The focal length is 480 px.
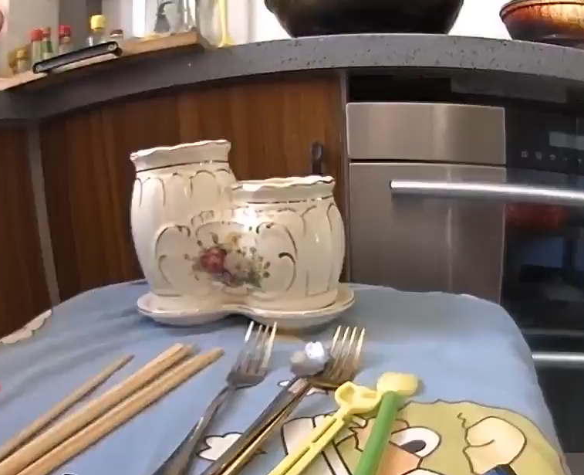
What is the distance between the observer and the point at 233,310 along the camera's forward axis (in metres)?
0.37

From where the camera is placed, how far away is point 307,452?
0.20m

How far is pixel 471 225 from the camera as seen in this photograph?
57.6 cm

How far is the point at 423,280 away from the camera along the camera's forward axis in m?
0.60

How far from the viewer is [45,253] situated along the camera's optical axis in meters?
0.69

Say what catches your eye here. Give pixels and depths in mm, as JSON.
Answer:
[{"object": "small spoon", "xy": [308, 362], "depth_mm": 297}, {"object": "yellow utensil", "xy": [297, 459], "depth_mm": 193}, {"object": "silver fork", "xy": [204, 425], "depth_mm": 231}, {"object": "white floral ceramic holder", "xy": [237, 235], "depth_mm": 353}]

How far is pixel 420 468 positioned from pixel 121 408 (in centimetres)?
16.7

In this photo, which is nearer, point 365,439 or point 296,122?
point 365,439

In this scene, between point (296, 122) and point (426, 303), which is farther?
point (296, 122)

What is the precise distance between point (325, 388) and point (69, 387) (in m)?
0.17

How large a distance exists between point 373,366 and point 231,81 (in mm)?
440

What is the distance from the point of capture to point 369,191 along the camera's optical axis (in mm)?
595

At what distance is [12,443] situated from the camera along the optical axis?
0.21 metres

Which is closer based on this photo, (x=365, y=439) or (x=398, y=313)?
(x=365, y=439)

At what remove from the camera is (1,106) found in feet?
1.85

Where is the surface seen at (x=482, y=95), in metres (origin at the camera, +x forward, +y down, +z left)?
(0.647, -0.222, -0.276)

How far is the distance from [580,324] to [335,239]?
1.416 ft

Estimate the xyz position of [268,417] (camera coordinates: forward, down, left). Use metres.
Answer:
(0.237, 0.094, 0.012)
